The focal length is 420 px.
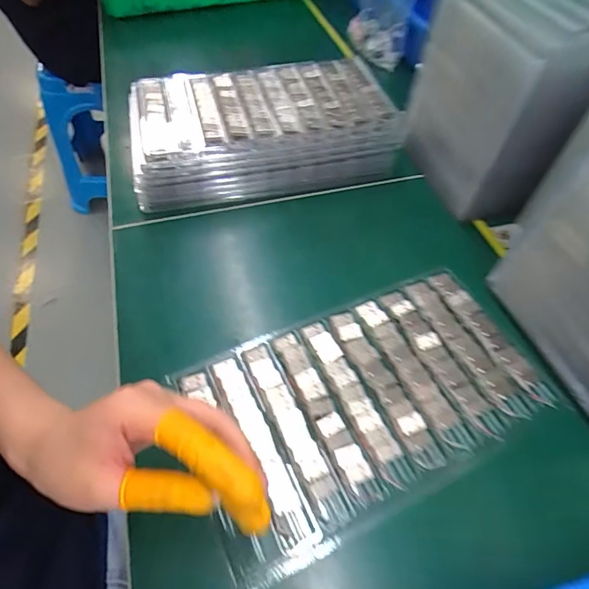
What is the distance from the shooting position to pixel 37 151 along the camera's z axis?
5.553 feet

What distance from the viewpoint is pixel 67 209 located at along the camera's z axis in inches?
59.79

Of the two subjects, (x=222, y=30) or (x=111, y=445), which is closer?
(x=111, y=445)

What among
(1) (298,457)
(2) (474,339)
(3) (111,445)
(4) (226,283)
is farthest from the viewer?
(4) (226,283)

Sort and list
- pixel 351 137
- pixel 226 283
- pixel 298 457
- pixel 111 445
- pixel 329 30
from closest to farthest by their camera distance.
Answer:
pixel 111 445 < pixel 298 457 < pixel 226 283 < pixel 351 137 < pixel 329 30

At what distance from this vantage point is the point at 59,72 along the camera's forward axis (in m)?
1.179

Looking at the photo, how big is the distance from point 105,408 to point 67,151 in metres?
1.438

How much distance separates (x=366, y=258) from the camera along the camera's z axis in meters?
0.430

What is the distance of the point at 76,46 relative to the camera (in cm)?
114.2

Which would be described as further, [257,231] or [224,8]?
[224,8]

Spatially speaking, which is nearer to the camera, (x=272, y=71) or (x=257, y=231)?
(x=257, y=231)

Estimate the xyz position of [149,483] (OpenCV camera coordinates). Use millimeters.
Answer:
(-75, 98, 215)

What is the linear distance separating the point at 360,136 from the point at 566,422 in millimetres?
339

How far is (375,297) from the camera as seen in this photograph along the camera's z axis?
0.405 metres

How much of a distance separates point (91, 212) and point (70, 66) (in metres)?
0.506

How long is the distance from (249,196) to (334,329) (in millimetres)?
202

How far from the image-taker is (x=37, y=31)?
1125 mm

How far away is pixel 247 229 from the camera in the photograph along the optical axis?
1.513 ft

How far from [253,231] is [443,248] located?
203 mm

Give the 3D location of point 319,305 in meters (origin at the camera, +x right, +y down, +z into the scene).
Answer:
(0.024, 0.010, 0.399)

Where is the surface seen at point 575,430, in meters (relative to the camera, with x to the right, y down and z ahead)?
(0.220, 0.106, 0.337)

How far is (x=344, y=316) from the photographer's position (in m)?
0.384

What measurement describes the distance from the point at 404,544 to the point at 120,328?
11.68 inches
